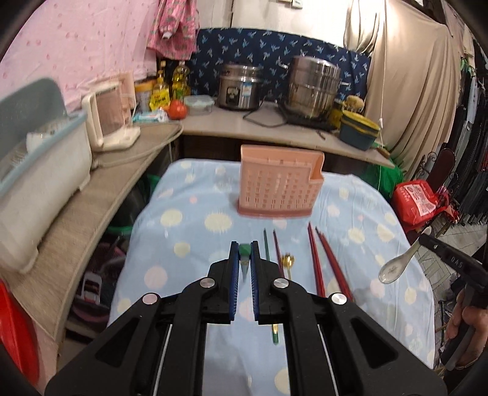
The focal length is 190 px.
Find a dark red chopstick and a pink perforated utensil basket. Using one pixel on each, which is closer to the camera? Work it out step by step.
Dark red chopstick: pixel (341, 279), depth ≈ 31.3 cm
Pink perforated utensil basket: pixel (282, 180), depth ≈ 37.0 cm
Compare the depths: 31.3 < 37.0
Closer: dark red chopstick
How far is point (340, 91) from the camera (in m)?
0.973
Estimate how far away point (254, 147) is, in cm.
38.6
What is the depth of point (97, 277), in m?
0.431
